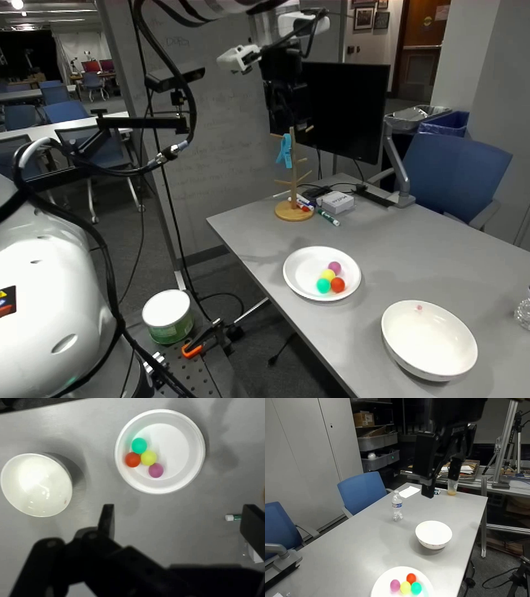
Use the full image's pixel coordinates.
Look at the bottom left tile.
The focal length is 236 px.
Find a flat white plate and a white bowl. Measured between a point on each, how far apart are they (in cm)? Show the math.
Flat white plate: at (161, 489), depth ≈ 63.2 cm
White bowl: at (35, 485), depth ≈ 64.3 cm
Offset across the image ≈ 34.1 cm
Depth offset = 64.3 − 63.2 = 1.1 cm
Straight-line distance = √(offset across the image² + depth offset²) = √(34.1² + 1.1²) = 34.1 cm
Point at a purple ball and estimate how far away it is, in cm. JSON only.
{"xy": [156, 470], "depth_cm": 59.4}
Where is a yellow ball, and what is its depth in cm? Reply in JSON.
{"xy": [148, 457], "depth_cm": 58.1}
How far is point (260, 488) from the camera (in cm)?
65.0
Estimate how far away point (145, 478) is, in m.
0.634
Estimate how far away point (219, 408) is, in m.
0.559
